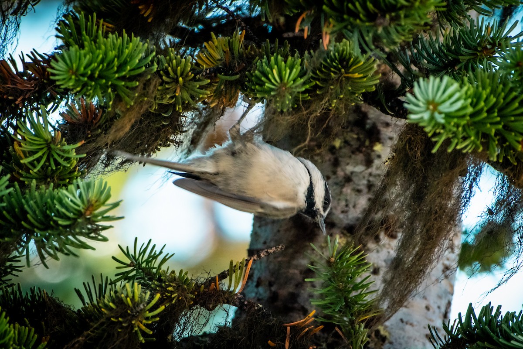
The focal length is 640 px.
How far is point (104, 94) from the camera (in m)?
0.272
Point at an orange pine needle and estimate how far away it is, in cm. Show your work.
Location: (246, 275)
Opposite edges: (240, 292), (251, 259)
Apparent size = sqrt((251 - 240)**2 + (292 - 259)**2) = 35 px
Real size ~ 1.7 cm
Depth = focal length * real size / apparent size = 640 * 1.7 / 35 = 31.1 cm
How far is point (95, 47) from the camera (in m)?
0.267
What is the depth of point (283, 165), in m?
0.387
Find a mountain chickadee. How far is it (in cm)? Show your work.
Location: (253, 178)
Opposite edges: (116, 152), (329, 196)
Apparent size = sqrt((329 - 116)**2 + (196 - 152)**2) = 217 px
Real size ~ 13.5 cm
Depth = focal length * real size / apparent size = 640 * 13.5 / 217 = 39.8 cm
